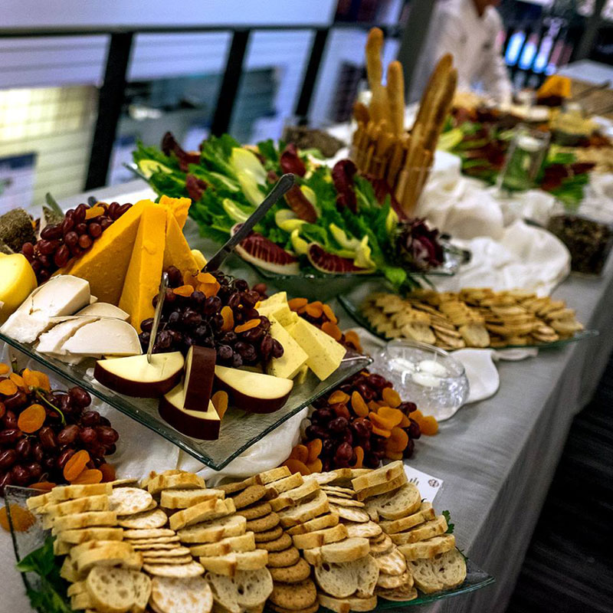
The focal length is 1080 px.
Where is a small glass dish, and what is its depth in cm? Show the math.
Location: (424, 376)
Opposite edges: (382, 349), (465, 401)
Size in pixels = sqrt((465 - 382)^2 + (401 - 349)^2) = 98 px
Actual size ≈ 12.4 cm
Depth = focal length * actual size / size in pixels = 1080 * 12.4 / 98 = 136.7 cm
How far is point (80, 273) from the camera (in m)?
1.18
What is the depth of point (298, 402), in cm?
115.7
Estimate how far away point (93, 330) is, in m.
1.11
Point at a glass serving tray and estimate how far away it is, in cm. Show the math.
Location: (365, 324)
Opposite edges: (342, 306), (595, 336)
Size in pixels = sqrt((595 - 342)^2 + (336 - 306)^2) = 255 px
Actual size ≈ 35.7 cm
Depth = focal length * actual size / size in pixels = 1080 * 35.7 / 255 = 151.2 cm
